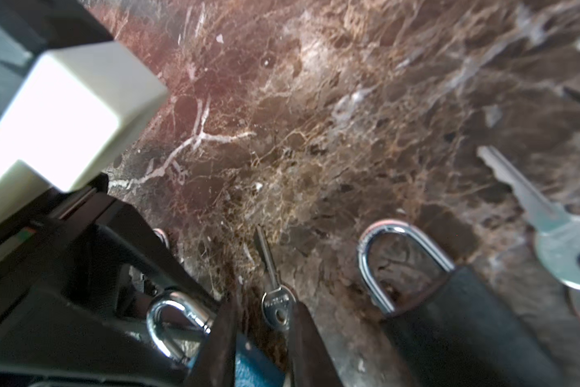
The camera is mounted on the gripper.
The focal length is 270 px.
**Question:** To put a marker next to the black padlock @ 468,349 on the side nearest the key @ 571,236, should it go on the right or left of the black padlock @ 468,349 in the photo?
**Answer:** right

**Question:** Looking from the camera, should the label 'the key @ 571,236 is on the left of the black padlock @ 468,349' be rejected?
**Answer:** yes

